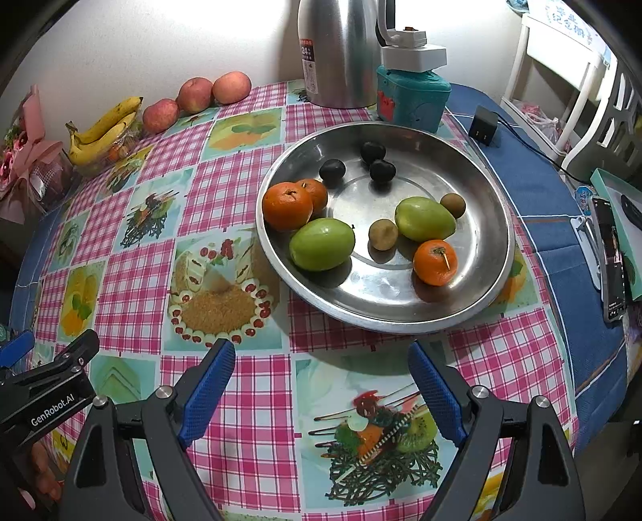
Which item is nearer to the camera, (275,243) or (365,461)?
(365,461)

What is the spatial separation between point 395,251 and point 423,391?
5.43 inches

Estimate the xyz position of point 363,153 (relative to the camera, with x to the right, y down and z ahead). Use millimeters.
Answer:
(47, -133, 242)

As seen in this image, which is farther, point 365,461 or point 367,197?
point 367,197

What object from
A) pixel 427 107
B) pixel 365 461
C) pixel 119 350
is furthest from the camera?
pixel 427 107

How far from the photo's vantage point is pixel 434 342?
6.69 inches

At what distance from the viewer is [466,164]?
211 millimetres

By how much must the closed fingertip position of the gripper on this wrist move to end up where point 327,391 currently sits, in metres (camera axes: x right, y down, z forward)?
(0.004, 0.045, 0.031)

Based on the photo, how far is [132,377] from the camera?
17.1 centimetres

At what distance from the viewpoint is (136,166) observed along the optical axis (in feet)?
1.019

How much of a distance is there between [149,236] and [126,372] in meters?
0.159

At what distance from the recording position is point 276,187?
17.8 centimetres

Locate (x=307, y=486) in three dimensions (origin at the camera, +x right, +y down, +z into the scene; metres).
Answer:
(-0.009, 0.146, 0.123)

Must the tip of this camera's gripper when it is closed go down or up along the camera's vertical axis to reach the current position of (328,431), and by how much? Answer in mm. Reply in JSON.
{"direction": "down", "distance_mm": 70}

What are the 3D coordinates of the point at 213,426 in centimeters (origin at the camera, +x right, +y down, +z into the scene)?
(-8.1, 11.5, 14.9)

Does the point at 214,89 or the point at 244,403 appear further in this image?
the point at 214,89

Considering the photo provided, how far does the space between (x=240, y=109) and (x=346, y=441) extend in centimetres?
47.6

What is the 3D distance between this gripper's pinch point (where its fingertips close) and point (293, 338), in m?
0.059

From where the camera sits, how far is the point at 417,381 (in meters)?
0.096

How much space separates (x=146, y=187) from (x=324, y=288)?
311 millimetres

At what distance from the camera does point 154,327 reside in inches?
7.62

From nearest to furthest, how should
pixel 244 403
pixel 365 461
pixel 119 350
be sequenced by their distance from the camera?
pixel 365 461 → pixel 244 403 → pixel 119 350

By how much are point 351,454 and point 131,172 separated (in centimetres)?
49.3

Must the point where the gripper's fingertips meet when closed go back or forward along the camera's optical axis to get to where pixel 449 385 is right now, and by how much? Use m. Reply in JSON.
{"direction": "back", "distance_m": 0.057}

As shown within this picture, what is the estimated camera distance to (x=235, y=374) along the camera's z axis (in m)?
0.173

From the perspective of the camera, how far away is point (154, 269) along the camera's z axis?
221mm

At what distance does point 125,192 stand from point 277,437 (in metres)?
0.400
